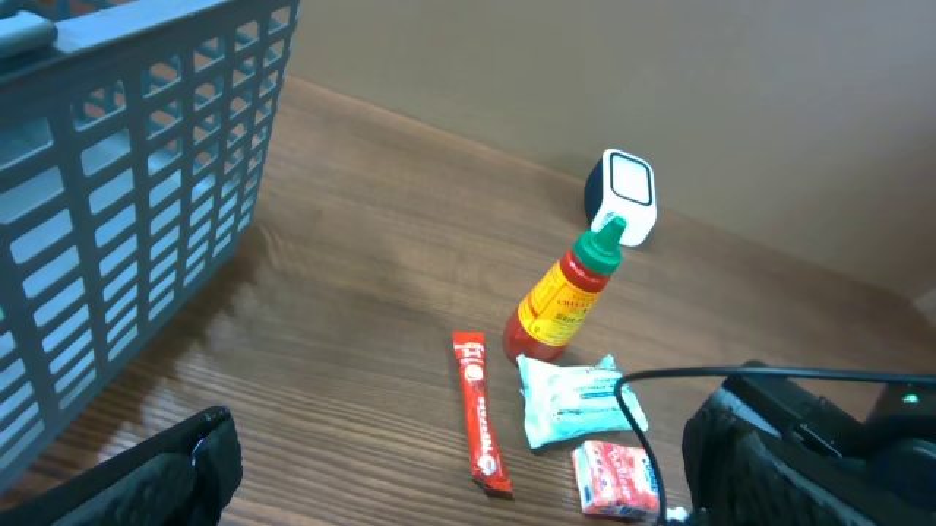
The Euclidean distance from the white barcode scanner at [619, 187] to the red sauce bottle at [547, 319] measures 32.8 centimeters.
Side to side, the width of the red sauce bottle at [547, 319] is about 5.1 centimeters.
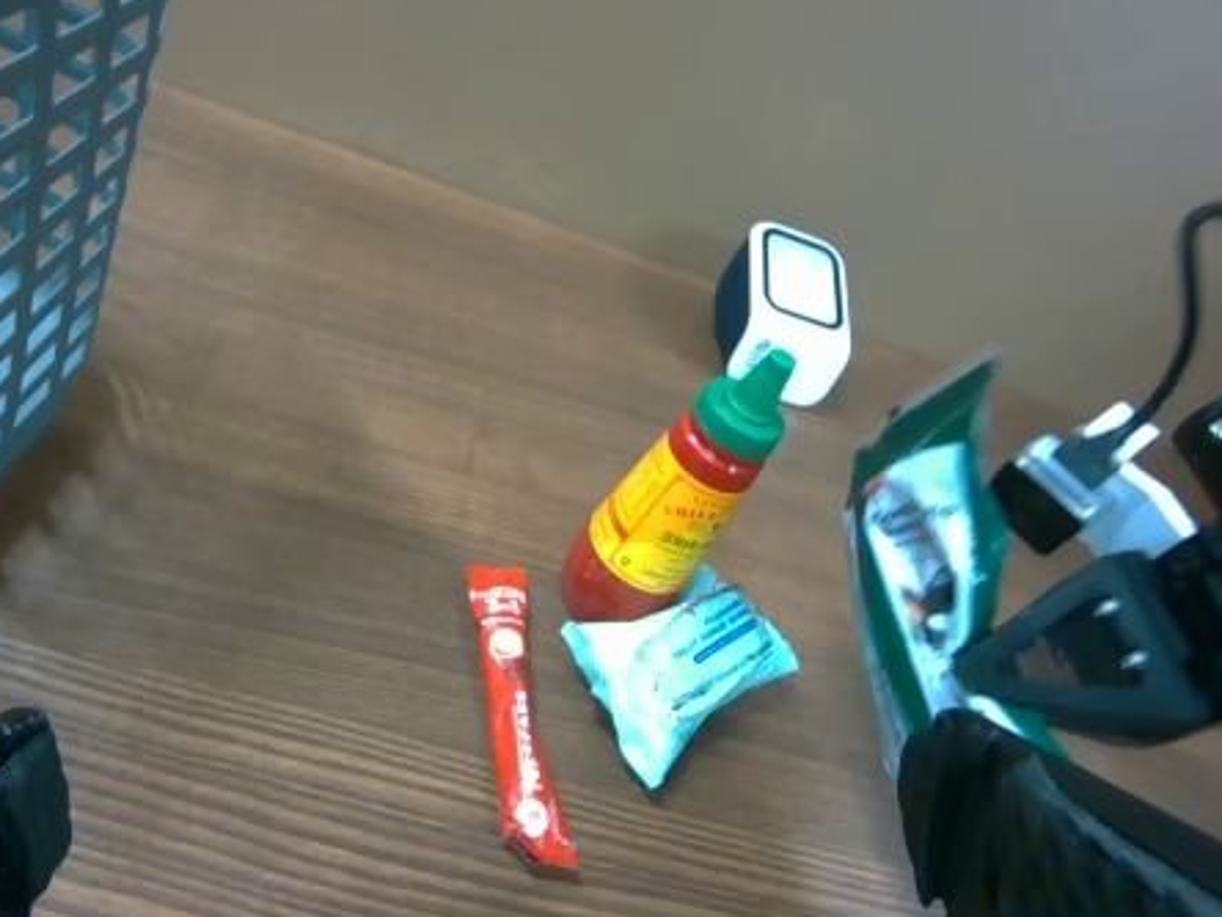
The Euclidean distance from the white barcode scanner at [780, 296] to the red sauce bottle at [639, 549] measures 32.8 centimeters.
